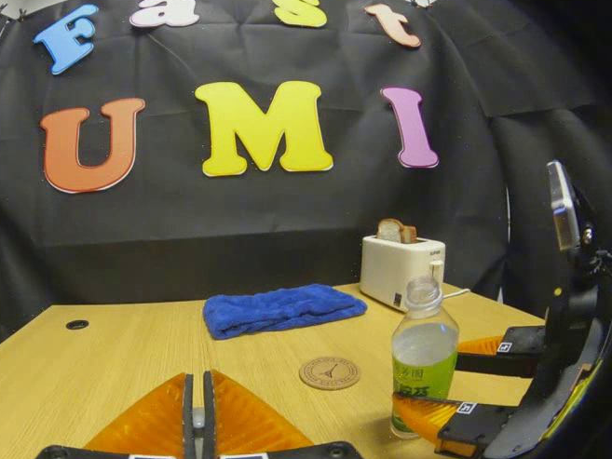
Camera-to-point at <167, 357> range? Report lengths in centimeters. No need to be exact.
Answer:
39
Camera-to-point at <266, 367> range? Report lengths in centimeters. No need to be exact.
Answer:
39
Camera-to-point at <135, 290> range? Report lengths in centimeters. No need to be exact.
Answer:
61
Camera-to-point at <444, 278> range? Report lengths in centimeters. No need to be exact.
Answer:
87
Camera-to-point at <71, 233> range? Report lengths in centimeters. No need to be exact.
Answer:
55
